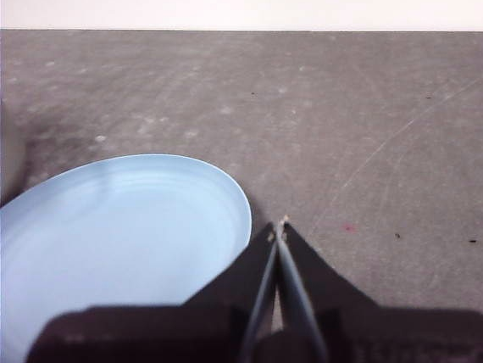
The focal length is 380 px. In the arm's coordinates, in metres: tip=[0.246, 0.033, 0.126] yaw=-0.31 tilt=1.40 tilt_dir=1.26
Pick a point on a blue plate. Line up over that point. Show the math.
Blue plate: at (134, 229)
Going straight down, the gripper lands: below the picture
Gap right in the picture ≈ -0.115 m
Gap up in the picture ≈ 0.131 m
Picture right, in the arm's axes = (cos(yaw), sin(yaw)) = (cos(-0.31), sin(-0.31)) = (0.952, -0.305)
Picture up, in the arm's axes = (-sin(yaw), cos(yaw)) = (0.305, 0.952)
Move = gap right · picture right + gap up · picture up = -0.115 · (0.952, -0.305) + 0.131 · (0.305, 0.952) = (-0.070, 0.160) m
Goal = tip + move = (0.246, 0.033) + (-0.070, 0.160) = (0.176, 0.193) m
Distance to move = √((-0.070)² + 0.160²) = 0.175 m
Already lined up (within 0.02 m)? 0.175 ≥ 0.02, so no
